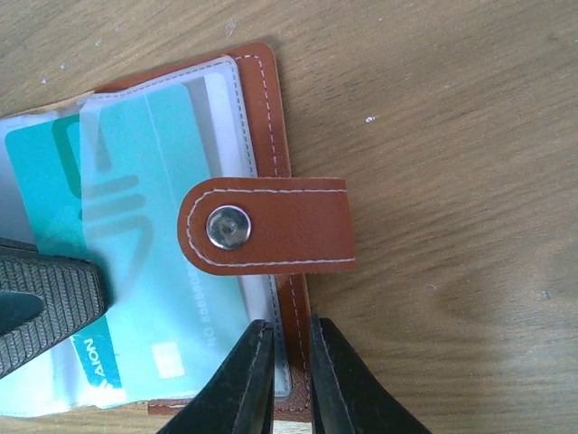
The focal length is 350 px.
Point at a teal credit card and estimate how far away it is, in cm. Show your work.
Pixel: (105, 175)
Opposite edges: (94, 110), (177, 396)
Size in pixels = sqrt((177 - 94)^2 + (396 - 110)^2) = 298 px
Real size: about 8.4 cm
Distance from the camera = focal length * real size / size in pixels = 350 * 8.4 / 298 = 9.9 cm
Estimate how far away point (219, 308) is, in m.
0.095
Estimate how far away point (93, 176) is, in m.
0.097
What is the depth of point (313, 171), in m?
0.095
